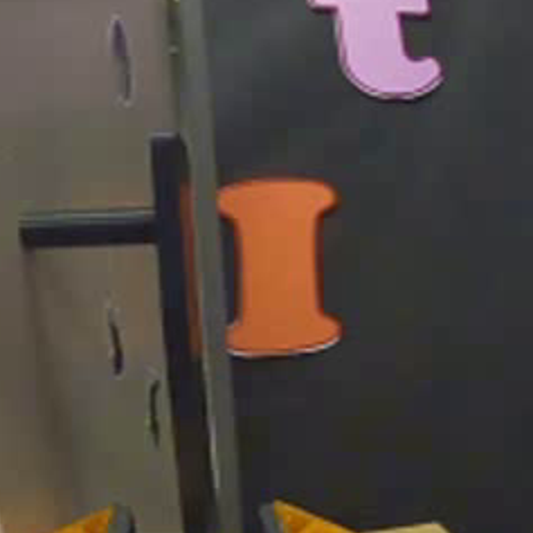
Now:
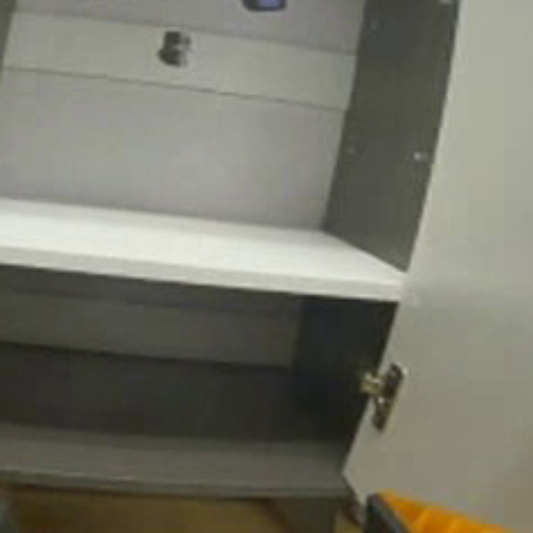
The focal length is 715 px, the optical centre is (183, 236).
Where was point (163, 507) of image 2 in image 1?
out of view
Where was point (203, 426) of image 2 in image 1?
out of view
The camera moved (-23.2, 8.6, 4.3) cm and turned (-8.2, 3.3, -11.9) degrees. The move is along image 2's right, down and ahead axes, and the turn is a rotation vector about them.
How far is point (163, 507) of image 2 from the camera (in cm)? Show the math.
In image 1: out of view, so can't triangulate
Depth ≈ 65.4 cm
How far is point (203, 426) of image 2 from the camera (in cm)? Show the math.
In image 1: out of view, so can't triangulate
Depth ≈ 69.6 cm
